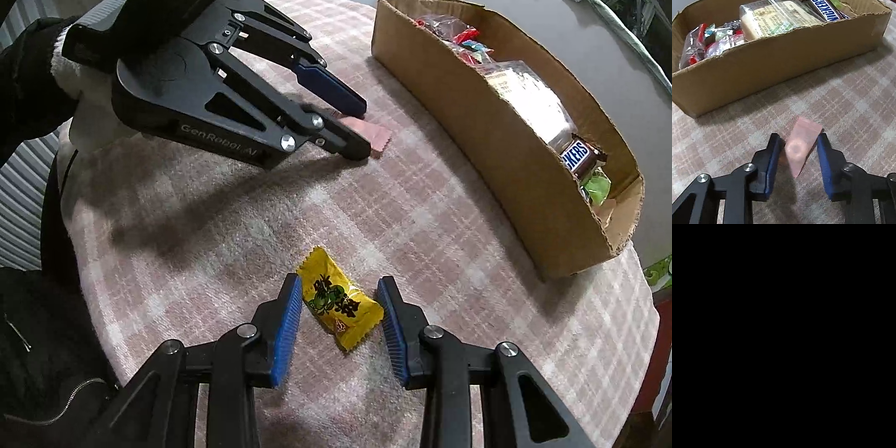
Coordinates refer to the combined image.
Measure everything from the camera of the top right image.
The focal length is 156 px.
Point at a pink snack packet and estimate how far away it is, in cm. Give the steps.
Location: (800, 152)
Edges: (786, 140), (810, 152)
Size in pixels = √((810 − 786)² + (152 − 140)²) = 27 px
Actual size ≈ 2.2 cm
Depth = focal length × actual size / size in pixels = 156 × 2.2 / 27 = 12.7 cm
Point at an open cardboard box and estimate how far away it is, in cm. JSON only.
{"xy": [776, 61], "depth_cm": 12.5}
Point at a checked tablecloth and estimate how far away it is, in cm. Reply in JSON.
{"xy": [852, 101], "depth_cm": 14.8}
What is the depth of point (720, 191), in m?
0.061
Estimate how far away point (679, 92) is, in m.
0.098
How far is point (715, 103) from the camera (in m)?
0.133
